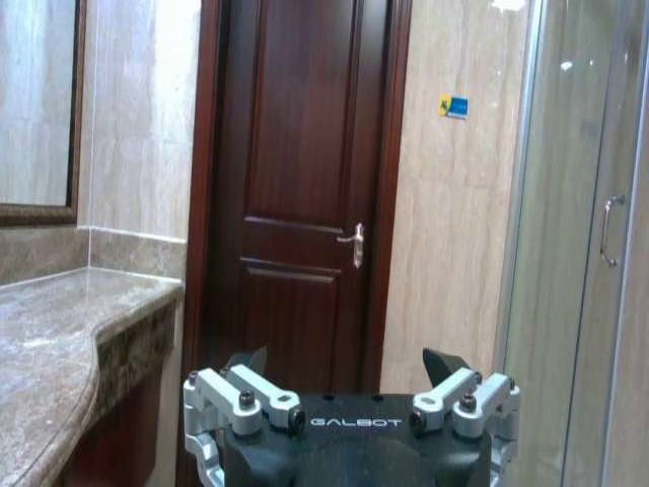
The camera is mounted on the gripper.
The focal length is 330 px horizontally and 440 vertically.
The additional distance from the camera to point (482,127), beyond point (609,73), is 0.38 metres.
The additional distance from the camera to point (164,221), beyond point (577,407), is 0.26 metres.
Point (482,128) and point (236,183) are 1.06 metres apart.
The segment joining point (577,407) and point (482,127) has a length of 0.85 metres.
